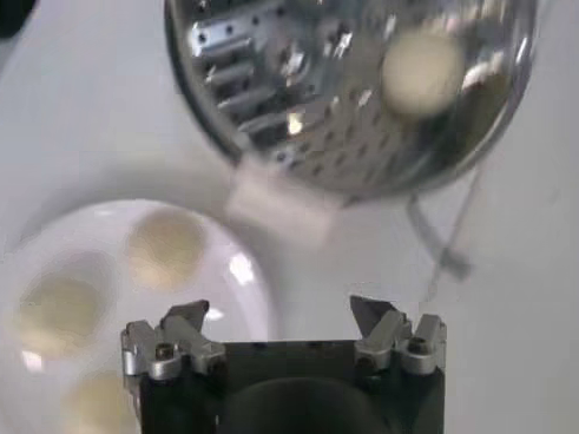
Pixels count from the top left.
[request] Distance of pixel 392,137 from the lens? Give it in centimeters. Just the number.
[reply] 37.2
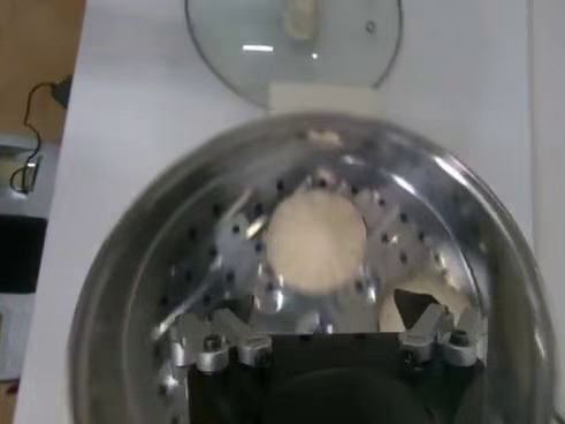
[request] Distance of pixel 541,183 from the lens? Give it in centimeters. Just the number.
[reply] 47.9
